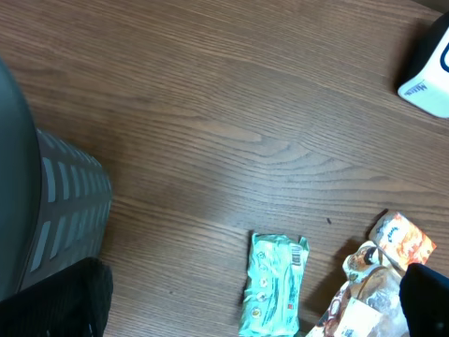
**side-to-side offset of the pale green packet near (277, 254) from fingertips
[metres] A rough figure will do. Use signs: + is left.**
-0.03

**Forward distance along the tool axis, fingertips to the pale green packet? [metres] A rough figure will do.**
0.22

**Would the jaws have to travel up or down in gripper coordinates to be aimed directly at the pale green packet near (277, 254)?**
down

